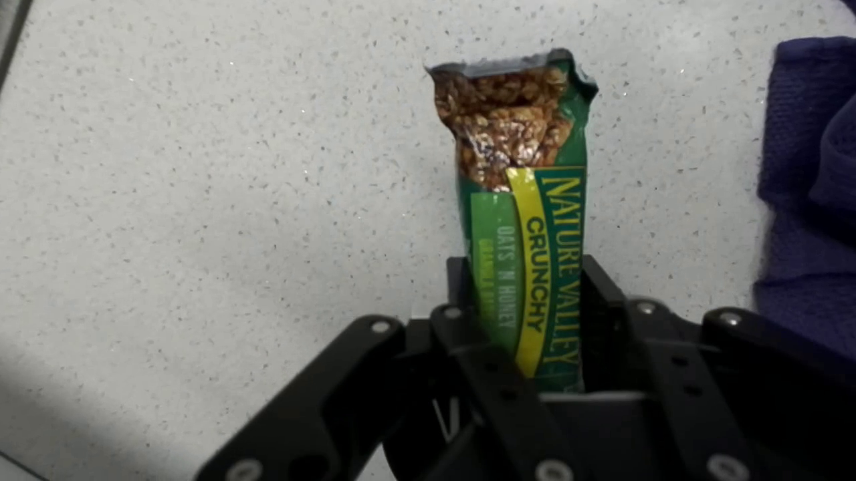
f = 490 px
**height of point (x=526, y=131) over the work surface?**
about 10.4 cm

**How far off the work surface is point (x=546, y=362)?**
about 10.9 cm

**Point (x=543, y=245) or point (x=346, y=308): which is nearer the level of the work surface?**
point (x=346, y=308)

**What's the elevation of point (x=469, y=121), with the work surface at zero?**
about 10.4 cm

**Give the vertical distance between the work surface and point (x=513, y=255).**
about 11.0 cm

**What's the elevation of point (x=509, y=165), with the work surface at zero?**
about 10.6 cm

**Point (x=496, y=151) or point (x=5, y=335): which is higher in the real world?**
point (x=496, y=151)

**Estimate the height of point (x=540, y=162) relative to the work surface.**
about 10.6 cm

